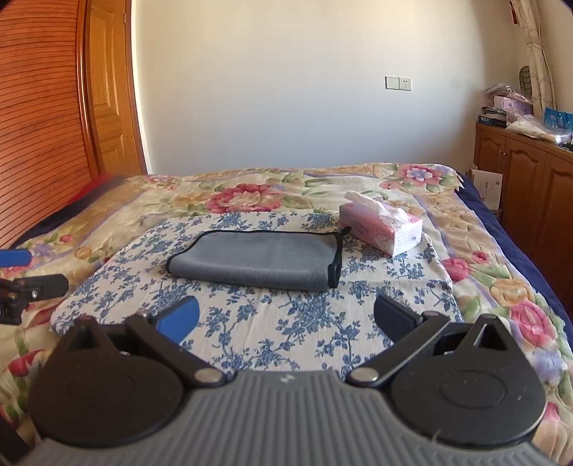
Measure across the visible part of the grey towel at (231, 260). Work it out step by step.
True size ~ 30.7 cm
Endpoints: (167, 260), (341, 260)
Size in pixels = 341 - 167 = 174 px
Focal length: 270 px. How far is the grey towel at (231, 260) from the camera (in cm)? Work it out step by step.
Distance from the camera = focal length * true size / size in pixels = 270 * 30.7 / 174 = 47.6 cm
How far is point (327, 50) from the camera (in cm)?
138.2
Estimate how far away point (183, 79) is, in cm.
160.2
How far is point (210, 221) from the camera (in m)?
0.664
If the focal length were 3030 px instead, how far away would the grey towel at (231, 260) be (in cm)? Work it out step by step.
Distance from the camera = focal length * true size / size in pixels = 3030 * 30.7 / 174 = 534.6 cm
